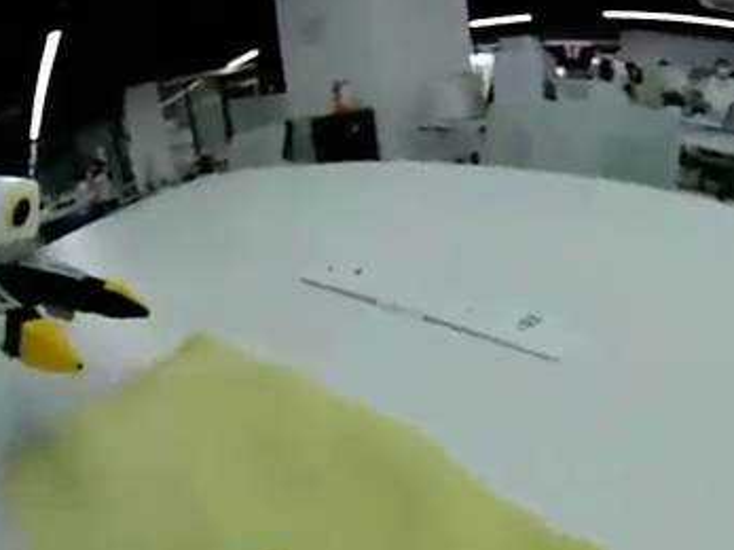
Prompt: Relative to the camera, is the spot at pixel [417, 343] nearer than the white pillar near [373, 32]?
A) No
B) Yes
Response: B

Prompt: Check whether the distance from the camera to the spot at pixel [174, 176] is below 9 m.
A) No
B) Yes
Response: B

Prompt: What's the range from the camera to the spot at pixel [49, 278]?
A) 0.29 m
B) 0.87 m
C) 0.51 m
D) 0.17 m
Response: A

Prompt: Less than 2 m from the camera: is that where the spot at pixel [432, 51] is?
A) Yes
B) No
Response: B

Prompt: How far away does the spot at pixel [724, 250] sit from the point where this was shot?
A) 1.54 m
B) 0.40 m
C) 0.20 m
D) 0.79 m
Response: B

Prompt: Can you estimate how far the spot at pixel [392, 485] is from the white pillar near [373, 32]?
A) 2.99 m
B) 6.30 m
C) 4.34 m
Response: A

